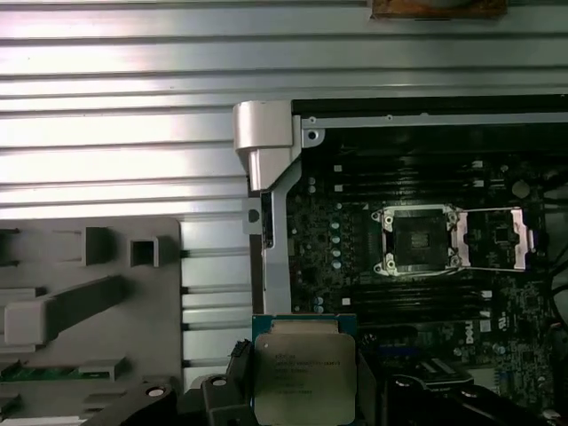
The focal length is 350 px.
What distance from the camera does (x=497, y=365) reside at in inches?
14.74

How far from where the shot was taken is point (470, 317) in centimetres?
36.5

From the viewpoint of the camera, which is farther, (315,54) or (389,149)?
(315,54)

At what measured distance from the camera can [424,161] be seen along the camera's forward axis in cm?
37.6

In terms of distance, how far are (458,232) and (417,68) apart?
19.0 cm

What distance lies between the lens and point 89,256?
341mm

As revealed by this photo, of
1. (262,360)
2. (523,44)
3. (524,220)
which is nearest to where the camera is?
(262,360)

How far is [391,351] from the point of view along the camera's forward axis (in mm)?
363

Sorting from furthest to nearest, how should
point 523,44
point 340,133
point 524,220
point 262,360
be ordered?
point 523,44, point 524,220, point 340,133, point 262,360

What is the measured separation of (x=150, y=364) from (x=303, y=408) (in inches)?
11.16

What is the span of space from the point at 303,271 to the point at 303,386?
22.2 centimetres

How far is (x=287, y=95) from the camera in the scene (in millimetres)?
392

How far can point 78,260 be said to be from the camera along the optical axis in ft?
1.161

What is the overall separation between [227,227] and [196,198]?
4.7 cm

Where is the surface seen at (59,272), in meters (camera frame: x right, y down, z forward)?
(-0.239, 0.058, 0.372)

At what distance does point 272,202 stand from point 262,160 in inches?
1.17

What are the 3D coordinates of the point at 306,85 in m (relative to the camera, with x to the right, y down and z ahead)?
(0.027, -0.148, 0.393)

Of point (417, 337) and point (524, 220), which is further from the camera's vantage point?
point (417, 337)

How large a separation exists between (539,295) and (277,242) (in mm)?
326

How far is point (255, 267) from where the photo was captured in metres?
0.368

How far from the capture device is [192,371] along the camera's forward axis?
380mm

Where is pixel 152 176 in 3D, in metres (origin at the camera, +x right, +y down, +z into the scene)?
(-0.143, -0.046, 0.385)

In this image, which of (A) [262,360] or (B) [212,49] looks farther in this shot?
(B) [212,49]
